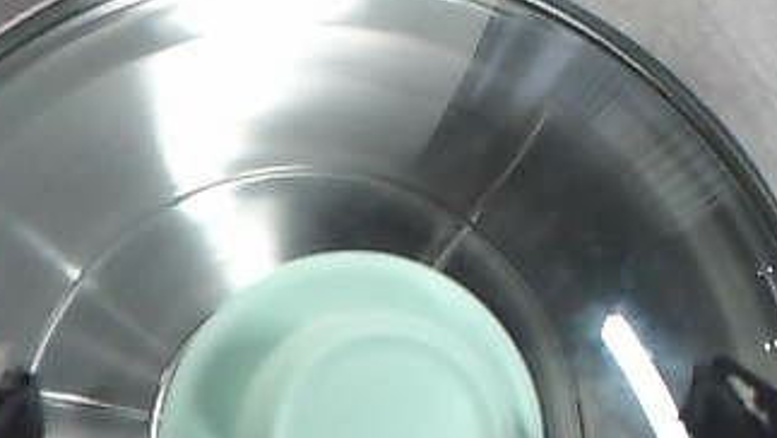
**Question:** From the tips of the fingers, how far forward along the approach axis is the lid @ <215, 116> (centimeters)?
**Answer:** 6.7 centimeters

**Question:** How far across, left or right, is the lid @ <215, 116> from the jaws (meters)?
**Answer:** Left: 0.027 meters

